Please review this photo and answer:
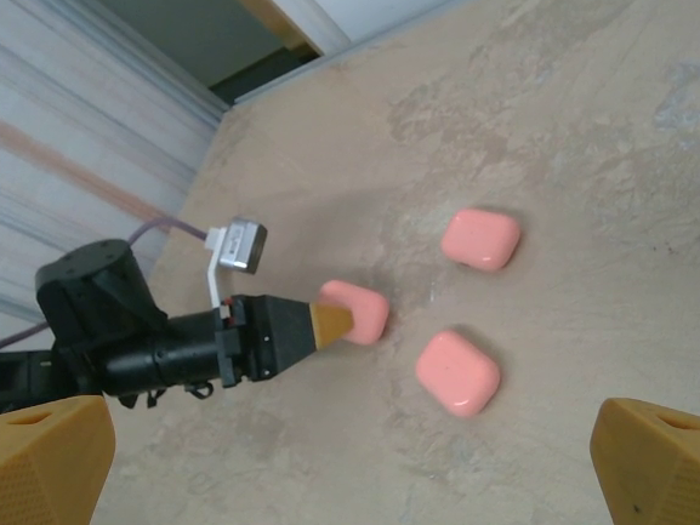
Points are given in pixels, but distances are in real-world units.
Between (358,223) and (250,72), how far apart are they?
3269 mm

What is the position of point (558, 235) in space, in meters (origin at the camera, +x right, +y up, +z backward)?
(0.147, 0.019, -0.337)

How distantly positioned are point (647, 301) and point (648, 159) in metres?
0.10

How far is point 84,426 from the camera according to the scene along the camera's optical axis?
0.09 m

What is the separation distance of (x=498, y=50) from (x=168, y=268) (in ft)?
1.85

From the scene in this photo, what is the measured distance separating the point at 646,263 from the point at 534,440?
0.13 metres

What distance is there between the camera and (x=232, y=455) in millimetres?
461

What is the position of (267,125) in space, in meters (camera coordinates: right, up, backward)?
(-0.130, 0.217, -0.747)

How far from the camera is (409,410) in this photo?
35.6cm

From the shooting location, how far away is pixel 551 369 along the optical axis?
0.987 feet

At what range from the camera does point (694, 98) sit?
0.31 metres

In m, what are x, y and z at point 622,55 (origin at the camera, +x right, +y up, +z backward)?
(0.213, 0.162, -0.366)

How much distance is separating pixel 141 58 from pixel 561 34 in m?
0.71

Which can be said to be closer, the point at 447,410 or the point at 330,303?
the point at 447,410

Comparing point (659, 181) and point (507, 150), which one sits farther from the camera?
point (507, 150)

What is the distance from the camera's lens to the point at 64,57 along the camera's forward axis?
29.83 inches

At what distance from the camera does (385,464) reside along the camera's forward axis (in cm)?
34.9

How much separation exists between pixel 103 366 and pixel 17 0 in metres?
0.69

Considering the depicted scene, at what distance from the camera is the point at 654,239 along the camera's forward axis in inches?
11.55

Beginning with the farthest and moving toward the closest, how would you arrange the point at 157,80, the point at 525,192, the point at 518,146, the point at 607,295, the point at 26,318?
the point at 157,80
the point at 26,318
the point at 518,146
the point at 525,192
the point at 607,295

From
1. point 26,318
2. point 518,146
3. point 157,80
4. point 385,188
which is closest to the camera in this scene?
point 518,146

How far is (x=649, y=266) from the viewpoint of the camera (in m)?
0.29

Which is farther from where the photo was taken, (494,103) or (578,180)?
(494,103)
